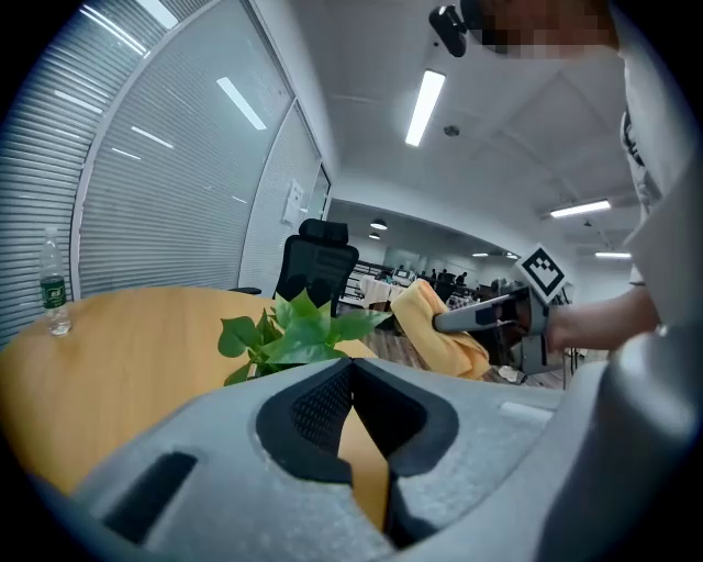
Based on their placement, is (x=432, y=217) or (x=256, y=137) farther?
(x=432, y=217)

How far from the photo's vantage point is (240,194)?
99.7 cm

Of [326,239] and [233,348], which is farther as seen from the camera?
[326,239]

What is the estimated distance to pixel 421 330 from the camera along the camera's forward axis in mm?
216

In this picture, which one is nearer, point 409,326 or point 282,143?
point 409,326

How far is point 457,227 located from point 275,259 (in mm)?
3550

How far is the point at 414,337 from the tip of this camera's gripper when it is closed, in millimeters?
141

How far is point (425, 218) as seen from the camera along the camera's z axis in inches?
126.09

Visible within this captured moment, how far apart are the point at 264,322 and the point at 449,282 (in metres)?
3.012

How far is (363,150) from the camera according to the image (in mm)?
2989

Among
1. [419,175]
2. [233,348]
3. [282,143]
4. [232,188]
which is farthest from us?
[419,175]

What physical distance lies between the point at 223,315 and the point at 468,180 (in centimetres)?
443.3

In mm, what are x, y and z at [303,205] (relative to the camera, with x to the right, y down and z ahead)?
(-672, -1009, 2132)

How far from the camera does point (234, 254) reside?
112.7cm

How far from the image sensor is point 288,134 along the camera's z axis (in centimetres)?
123.1

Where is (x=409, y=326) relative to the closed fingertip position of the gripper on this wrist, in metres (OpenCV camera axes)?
(0.075, 0.017, 0.122)

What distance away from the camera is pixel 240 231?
1.120 m

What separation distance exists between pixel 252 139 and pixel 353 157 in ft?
9.100

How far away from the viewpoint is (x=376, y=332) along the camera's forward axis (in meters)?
2.542

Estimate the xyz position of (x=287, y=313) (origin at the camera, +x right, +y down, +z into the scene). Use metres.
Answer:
(-0.086, 0.046, 0.207)

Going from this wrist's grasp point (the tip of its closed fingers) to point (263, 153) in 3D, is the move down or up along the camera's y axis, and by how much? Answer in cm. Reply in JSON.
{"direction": "up", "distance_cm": 106.4}

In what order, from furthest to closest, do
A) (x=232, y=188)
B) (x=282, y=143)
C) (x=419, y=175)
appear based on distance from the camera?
1. (x=419, y=175)
2. (x=282, y=143)
3. (x=232, y=188)

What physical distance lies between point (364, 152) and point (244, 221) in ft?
10.146

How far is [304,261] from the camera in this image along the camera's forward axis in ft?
3.606

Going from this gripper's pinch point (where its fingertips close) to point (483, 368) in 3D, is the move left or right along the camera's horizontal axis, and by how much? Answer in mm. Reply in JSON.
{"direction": "right", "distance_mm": 149}

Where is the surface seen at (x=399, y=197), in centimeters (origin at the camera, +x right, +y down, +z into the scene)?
(97.0, -170.1, 317.1)

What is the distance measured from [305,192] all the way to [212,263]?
1.610 m
